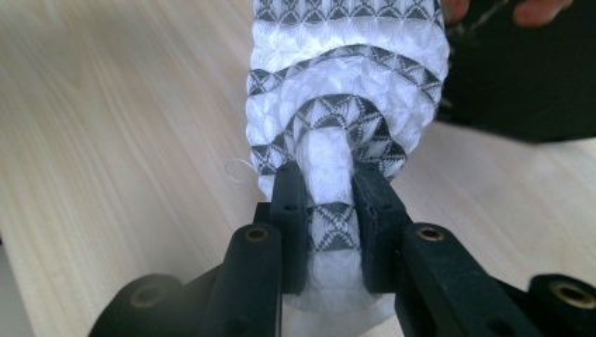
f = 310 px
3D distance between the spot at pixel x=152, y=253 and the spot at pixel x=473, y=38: 0.19 meters
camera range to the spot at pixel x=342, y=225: 0.08 meters
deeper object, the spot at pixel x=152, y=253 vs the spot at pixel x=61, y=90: the spot at pixel x=61, y=90
